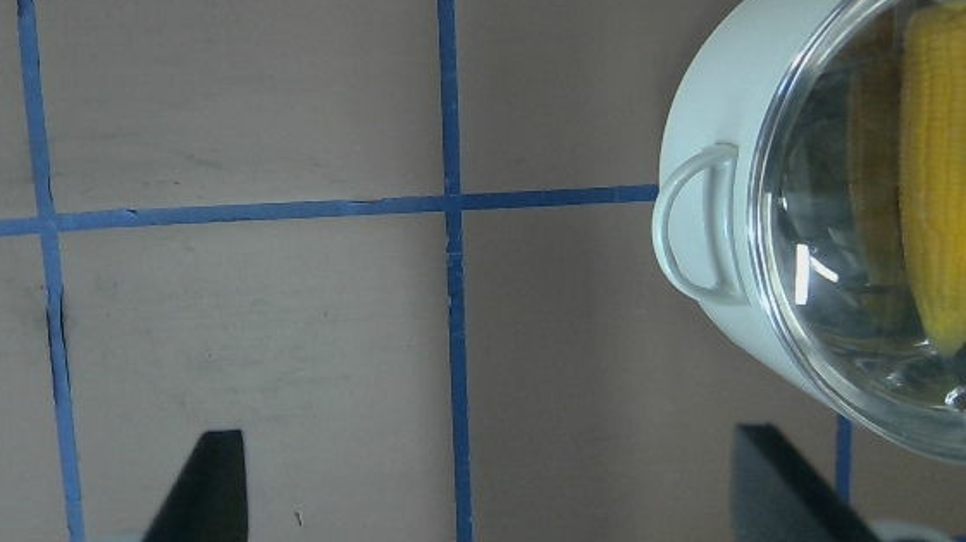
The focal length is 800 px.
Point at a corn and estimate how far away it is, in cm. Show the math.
Location: (934, 66)
Opposite edges: (933, 7), (933, 341)
Size in pixels = 341 - 7 = 334 px
Actual size ≈ 17.1 cm
Depth = focal length · actual size / size in pixels = 800 · 17.1 / 334 = 41.0 cm
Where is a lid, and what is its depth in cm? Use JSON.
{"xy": [856, 203], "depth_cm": 42.7}
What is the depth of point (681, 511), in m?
0.50
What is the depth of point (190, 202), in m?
0.47
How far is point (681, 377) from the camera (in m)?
0.49
